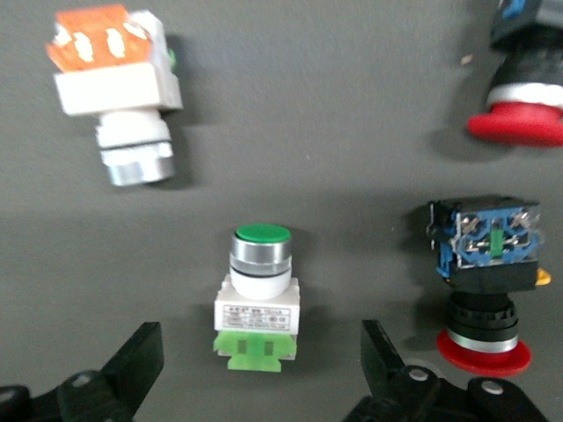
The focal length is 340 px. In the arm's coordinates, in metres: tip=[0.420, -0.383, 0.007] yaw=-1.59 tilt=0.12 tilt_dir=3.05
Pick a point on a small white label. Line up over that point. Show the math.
Small white label: pixel (237, 316)
Where the gripper would land: (262, 343)
Gap right in the image ≈ -0.008 m
Gap up in the image ≈ 0.021 m
Image right, in the arm's axes = (cos(yaw), sin(yaw)) = (cos(-1.59), sin(-1.59)) = (-0.019, -1.000)
Image up, in the arm's axes = (-sin(yaw), cos(yaw)) = (1.000, -0.019)
Move = gap right × image right + gap up × image up = -0.008 × (-0.019, -1.000) + 0.021 × (1.000, -0.019) = (0.021, 0.008) m
Goal = tip + move = (0.420, -0.383) + (0.021, 0.008) = (0.441, -0.375) m
Distance to move = √(0.021² + 0.008²) = 0.022 m
Lined up before moving (within 0.02 m)? 0.022 ≥ 0.02, so no
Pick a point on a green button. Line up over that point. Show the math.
Green button: pixel (259, 233)
Where the gripper would land: (262, 343)
Gap right in the image ≈ 0.001 m
Gap up in the image ≈ 0.055 m
Image right, in the arm's axes = (cos(yaw), sin(yaw)) = (cos(-1.59), sin(-1.59)) = (-0.019, -1.000)
Image up, in the arm's axes = (-sin(yaw), cos(yaw)) = (1.000, -0.019)
Move = gap right × image right + gap up × image up = 0.001 × (-0.019, -1.000) + 0.055 × (1.000, -0.019) = (0.055, -0.002) m
Goal = tip + move = (0.420, -0.383) + (0.055, -0.002) = (0.475, -0.385) m
Distance to move = √(0.055² + (-0.002)²) = 0.055 m
Lined up before moving (within 0.02 m)? 0.055 ≥ 0.02, so no
